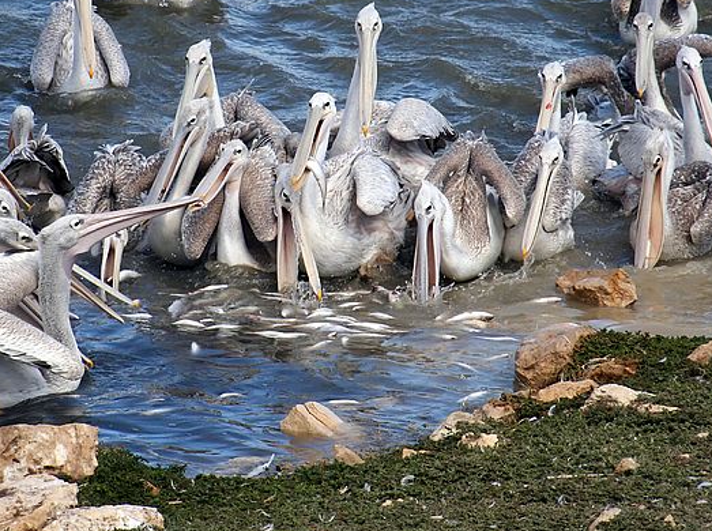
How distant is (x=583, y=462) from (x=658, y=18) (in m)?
11.9

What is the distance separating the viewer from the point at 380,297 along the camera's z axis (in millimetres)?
16387

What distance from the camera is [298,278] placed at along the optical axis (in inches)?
656

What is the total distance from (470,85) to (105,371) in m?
7.73

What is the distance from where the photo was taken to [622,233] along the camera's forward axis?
59.1ft

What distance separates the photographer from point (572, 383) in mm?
12649

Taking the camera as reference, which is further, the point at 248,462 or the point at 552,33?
the point at 552,33

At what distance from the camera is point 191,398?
13.9m

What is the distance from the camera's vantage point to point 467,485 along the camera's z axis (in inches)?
426

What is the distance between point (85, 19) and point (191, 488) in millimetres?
9627

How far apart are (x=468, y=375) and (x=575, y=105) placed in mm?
6934

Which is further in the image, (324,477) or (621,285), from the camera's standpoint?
(621,285)

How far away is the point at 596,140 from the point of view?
1920 cm

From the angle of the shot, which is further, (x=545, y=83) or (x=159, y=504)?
(x=545, y=83)

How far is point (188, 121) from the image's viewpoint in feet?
56.1

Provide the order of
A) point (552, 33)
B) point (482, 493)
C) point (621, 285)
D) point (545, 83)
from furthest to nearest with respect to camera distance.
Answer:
point (552, 33), point (545, 83), point (621, 285), point (482, 493)

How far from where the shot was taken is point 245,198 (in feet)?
55.1

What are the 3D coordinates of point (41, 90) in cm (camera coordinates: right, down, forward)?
(-206, -114, 2124)

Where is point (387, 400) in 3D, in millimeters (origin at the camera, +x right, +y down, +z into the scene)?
(131, 567, 13635)

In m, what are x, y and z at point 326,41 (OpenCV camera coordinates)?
(-0.21, -1.60, 23.24)

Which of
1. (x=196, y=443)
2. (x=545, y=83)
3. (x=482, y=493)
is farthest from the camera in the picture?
(x=545, y=83)

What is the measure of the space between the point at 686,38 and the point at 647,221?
4.79 m

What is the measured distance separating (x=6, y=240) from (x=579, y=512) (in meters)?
5.36
